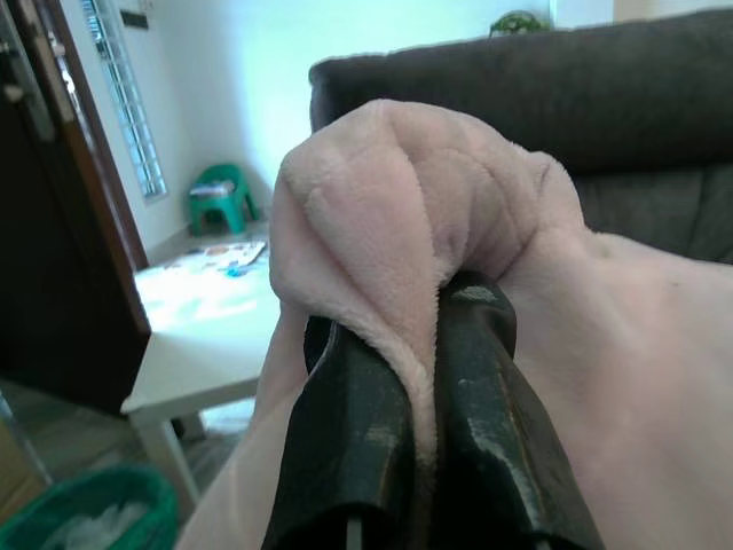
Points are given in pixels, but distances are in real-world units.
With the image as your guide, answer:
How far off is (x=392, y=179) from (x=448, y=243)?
0.015 m

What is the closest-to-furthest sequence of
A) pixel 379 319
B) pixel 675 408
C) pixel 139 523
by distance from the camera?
pixel 379 319
pixel 675 408
pixel 139 523

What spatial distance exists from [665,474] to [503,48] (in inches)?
28.78

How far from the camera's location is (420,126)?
0.084 meters

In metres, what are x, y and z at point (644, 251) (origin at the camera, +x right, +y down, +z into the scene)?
(0.068, -0.005, 0.114)

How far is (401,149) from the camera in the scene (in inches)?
3.16

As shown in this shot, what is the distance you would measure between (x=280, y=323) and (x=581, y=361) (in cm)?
6.6

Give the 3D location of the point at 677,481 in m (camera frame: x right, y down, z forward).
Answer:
(0.053, 0.037, 0.079)

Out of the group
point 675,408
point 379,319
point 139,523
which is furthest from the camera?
point 139,523

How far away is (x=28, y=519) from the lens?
0.812m

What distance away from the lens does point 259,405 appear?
0.113m

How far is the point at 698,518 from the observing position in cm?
7.6

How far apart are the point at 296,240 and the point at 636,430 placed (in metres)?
0.071

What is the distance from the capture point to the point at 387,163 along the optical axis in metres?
0.076

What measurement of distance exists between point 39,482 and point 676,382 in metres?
1.172

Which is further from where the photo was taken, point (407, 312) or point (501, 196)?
point (501, 196)

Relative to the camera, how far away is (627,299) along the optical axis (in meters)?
0.100

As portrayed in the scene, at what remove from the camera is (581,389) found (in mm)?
90

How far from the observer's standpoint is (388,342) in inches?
2.52

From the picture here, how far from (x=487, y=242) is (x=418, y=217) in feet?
0.081

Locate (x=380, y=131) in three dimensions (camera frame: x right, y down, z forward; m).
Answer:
(0.002, -0.024, 0.079)

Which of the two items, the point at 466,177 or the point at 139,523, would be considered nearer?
the point at 466,177

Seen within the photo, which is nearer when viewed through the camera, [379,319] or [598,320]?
[379,319]
